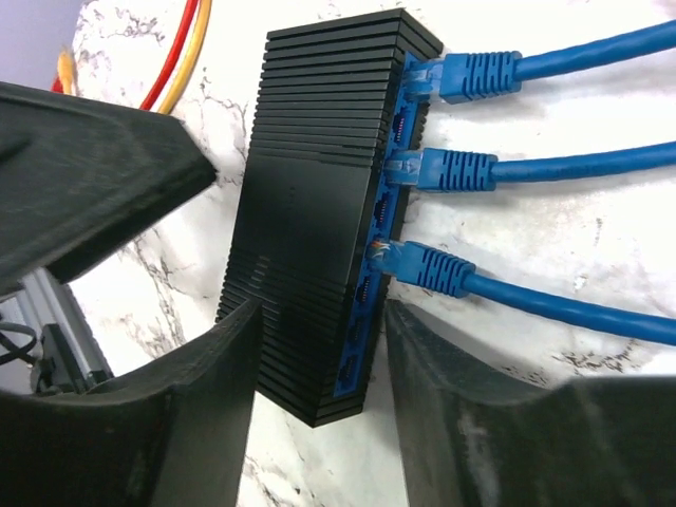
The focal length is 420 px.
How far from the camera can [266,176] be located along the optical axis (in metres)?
0.162

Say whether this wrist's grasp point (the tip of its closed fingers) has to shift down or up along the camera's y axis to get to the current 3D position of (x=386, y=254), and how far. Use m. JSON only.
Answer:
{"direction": "up", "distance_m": 0.020}

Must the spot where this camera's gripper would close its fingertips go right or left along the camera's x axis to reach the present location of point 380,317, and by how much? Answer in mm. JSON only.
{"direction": "right", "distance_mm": 21}

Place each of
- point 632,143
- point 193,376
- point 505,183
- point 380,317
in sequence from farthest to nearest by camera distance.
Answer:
point 380,317
point 505,183
point 632,143
point 193,376

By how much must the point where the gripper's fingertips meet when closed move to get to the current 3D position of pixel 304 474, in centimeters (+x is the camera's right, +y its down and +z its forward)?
(-0.9, 7.4, 2.8)

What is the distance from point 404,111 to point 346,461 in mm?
133

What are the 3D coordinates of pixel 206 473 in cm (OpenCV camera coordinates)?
(-2.8, 4.6, 8.7)

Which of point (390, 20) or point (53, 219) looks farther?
point (390, 20)

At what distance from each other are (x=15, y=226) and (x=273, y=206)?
0.084m

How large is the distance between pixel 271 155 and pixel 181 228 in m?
0.116

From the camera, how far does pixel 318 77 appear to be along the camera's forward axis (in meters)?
0.147

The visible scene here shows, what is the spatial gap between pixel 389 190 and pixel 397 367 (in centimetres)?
5.8

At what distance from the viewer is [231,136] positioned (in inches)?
8.77

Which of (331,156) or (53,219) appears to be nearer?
(53,219)

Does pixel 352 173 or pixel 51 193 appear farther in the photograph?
pixel 352 173

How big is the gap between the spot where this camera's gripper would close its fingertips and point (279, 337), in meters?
0.020

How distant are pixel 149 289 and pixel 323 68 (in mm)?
194

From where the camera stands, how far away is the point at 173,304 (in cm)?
25.1

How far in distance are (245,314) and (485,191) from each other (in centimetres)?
8.1

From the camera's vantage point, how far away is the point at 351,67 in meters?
0.138

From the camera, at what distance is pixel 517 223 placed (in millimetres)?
128

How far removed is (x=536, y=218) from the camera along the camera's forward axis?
4.90 inches

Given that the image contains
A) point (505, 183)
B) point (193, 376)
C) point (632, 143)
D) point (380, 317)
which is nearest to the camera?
point (193, 376)

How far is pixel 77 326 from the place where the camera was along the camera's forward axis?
35.4 centimetres

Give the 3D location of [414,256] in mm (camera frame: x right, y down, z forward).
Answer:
(23, 0, 129)

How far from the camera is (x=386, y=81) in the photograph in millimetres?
130

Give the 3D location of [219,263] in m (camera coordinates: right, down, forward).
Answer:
(-0.066, 0.004, 0.223)
